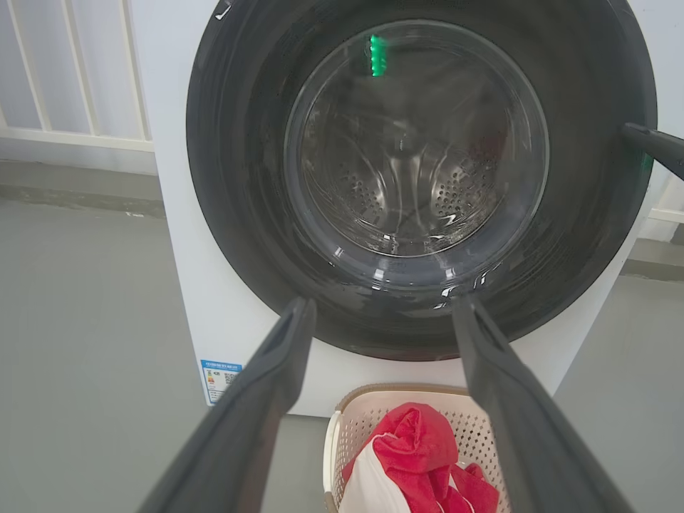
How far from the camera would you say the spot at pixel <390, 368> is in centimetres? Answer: around 54.3 cm
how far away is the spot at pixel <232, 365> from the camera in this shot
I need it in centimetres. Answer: around 58.3 cm
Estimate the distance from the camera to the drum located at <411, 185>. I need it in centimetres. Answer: around 45.3 cm
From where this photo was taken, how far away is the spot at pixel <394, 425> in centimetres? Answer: around 45.5 cm
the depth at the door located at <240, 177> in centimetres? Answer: around 40.9 cm
